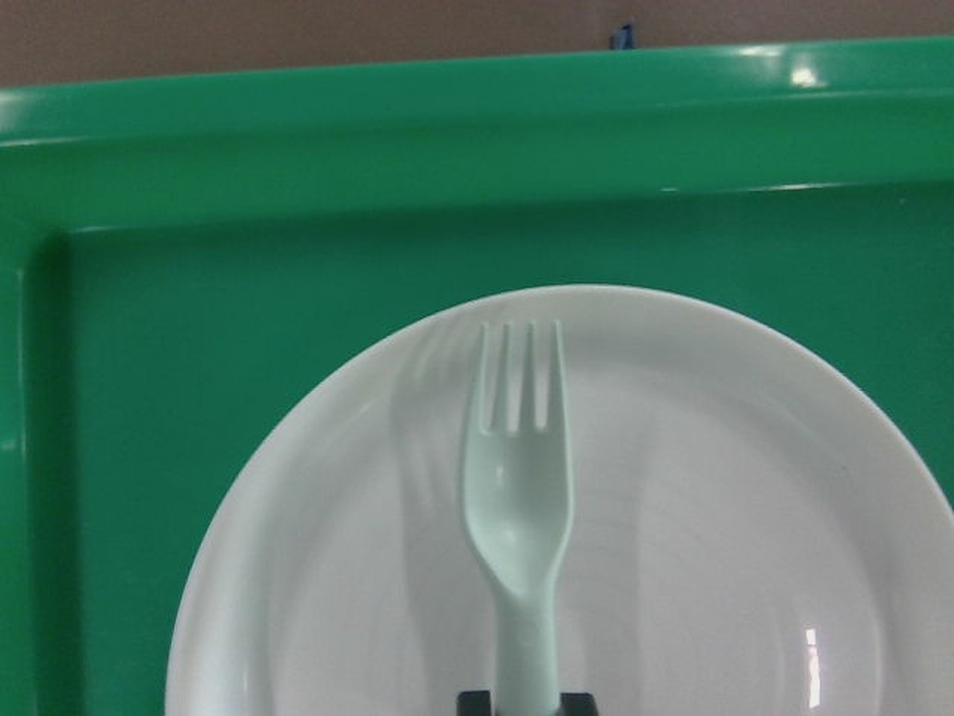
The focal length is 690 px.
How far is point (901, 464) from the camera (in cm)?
16.6
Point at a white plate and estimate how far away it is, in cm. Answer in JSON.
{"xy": [760, 563], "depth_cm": 17.3}
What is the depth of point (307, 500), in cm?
16.6
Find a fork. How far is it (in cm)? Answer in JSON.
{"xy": [515, 469], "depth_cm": 16.7}
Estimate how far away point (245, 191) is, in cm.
17.2
